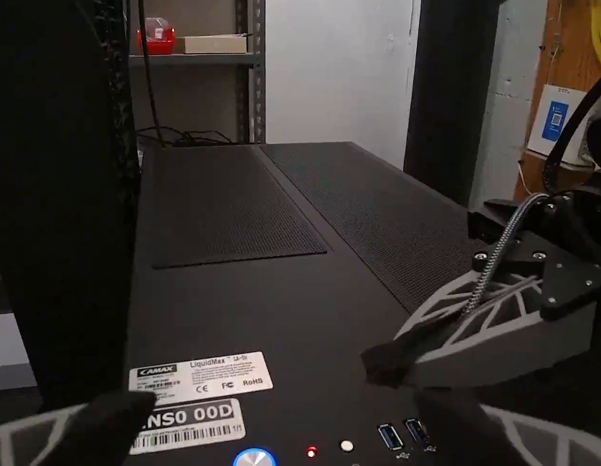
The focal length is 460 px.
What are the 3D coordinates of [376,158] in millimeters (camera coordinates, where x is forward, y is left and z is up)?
(667, -110, 107)

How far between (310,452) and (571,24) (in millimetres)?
1508

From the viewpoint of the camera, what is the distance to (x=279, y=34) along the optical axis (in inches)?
66.58

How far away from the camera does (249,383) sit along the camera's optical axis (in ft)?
0.739

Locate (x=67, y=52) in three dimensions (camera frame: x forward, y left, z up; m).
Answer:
(0.402, 0.209, 0.166)

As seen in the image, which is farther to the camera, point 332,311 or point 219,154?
point 219,154

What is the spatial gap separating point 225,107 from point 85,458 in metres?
1.741

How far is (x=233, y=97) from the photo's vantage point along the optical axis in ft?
5.648

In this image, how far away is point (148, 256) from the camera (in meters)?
0.354

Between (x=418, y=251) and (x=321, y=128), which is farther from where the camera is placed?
(x=321, y=128)

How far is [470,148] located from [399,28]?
54.1cm

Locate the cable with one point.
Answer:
(510, 226)

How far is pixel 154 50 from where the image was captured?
1347 millimetres

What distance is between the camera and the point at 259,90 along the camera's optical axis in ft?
4.783

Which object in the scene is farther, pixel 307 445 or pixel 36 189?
pixel 36 189

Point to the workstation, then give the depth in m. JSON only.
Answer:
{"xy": [274, 270], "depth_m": 0.341}

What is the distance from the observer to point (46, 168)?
43.7 cm

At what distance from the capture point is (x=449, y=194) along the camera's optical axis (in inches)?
72.38

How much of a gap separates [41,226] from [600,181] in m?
0.478
